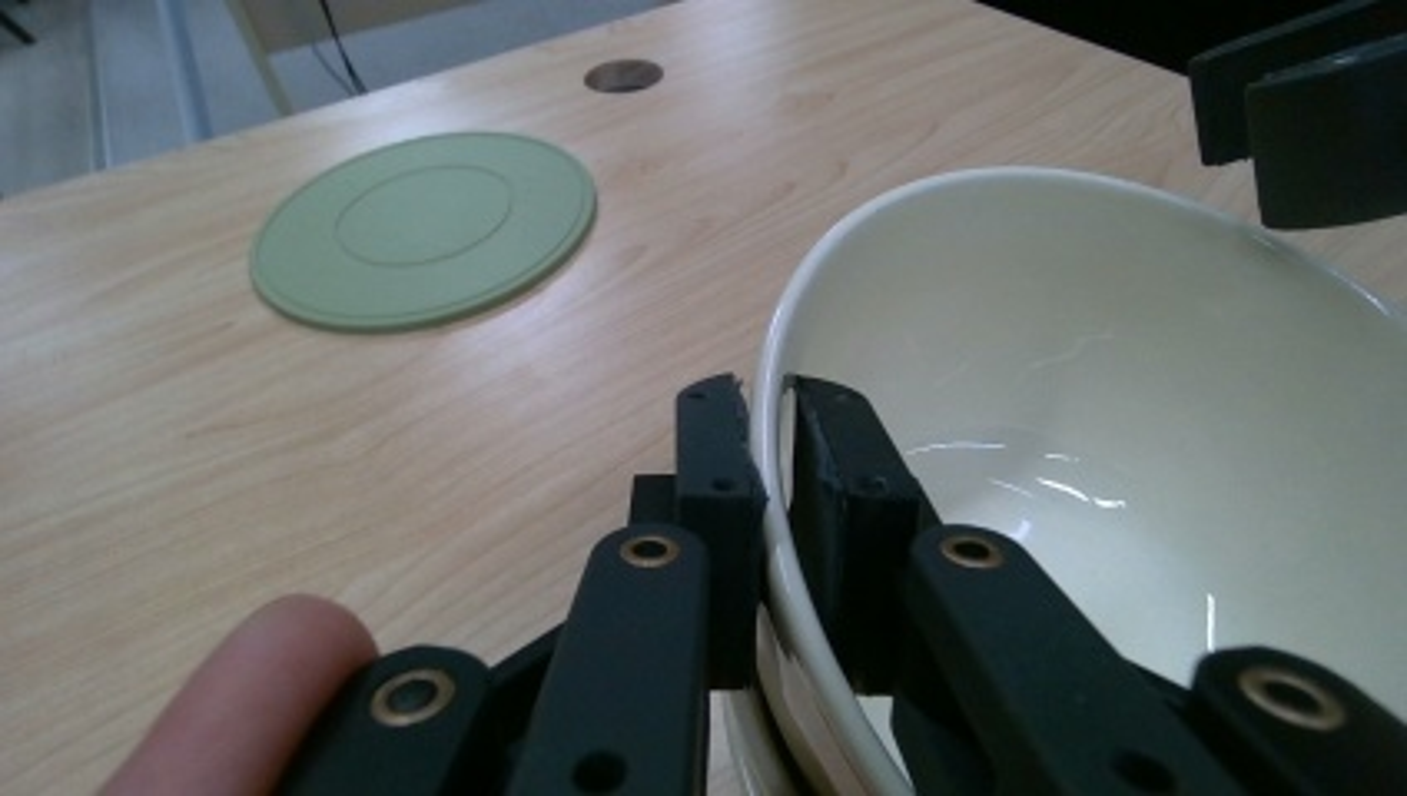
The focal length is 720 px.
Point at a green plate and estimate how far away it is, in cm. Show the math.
Pixel: (446, 217)
Opposite edges: (255, 274), (593, 190)
Size in the image = √((593 - 255)² + (274 - 190)²) = 348 px
Actual size ≈ 15.5 cm
Depth = focal length · actual size / size in the image = 720 · 15.5 / 348 = 32.1 cm
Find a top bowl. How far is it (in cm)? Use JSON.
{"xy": [1129, 373], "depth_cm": 18.0}
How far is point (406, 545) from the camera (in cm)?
22.3
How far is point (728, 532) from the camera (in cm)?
7.8
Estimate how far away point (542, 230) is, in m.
0.326
